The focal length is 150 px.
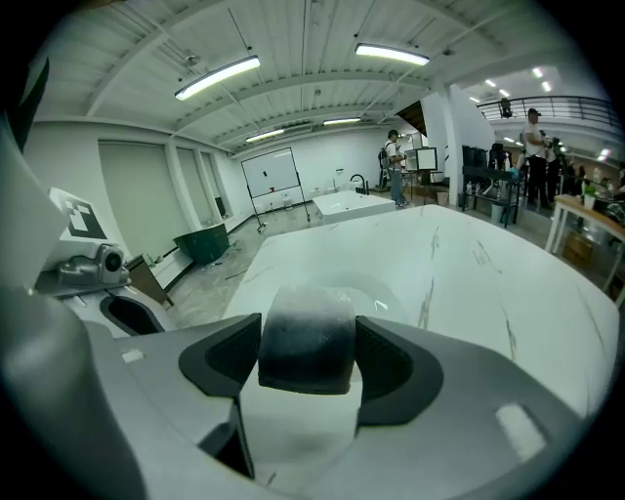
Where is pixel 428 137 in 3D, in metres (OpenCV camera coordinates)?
(3.187, -2.965, 2.842)

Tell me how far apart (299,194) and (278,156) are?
7.717 feet

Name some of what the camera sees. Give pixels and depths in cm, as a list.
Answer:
- plate [382, 294]: 20.3 cm

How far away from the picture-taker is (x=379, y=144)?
489.3 cm

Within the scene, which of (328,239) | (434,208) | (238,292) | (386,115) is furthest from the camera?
(386,115)

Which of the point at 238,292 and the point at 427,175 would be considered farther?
the point at 427,175

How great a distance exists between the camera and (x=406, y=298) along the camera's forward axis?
18.6 cm

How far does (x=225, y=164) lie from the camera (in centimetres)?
438.8

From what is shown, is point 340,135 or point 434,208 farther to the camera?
point 340,135

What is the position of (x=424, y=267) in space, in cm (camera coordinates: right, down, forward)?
(20.7, 4.0, 23.1)

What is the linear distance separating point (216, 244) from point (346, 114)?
17.488 ft

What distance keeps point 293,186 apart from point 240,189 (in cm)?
307.0

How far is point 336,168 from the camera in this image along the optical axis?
521.7 centimetres

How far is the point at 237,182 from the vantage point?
202.98 inches

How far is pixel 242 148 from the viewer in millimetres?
4728

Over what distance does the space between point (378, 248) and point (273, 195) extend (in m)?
5.60

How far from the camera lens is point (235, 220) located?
4700 millimetres

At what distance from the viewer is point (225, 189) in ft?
13.99
